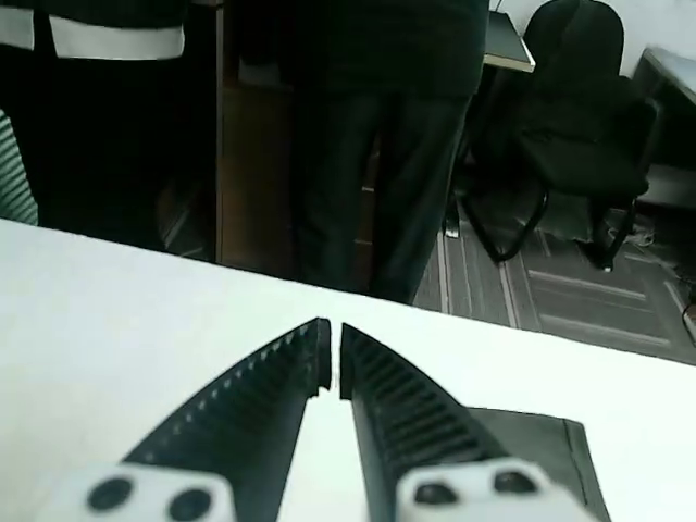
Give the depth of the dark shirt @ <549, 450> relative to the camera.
approx. 45.5 cm
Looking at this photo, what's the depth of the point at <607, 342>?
approx. 157.5 cm
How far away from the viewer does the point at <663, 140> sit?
approx. 184.7 cm
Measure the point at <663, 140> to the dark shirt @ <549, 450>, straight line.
approx. 180.7 cm
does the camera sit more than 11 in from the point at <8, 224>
yes
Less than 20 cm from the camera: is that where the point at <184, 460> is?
yes
